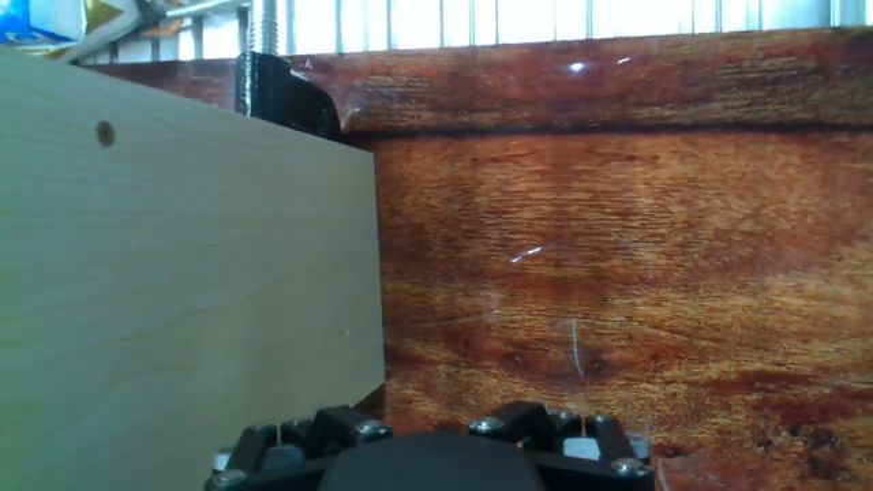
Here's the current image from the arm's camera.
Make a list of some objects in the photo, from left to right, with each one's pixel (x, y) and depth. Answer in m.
- light wooden board: [178, 276]; 0.232 m
- black metal clamp: [268, 89]; 0.321 m

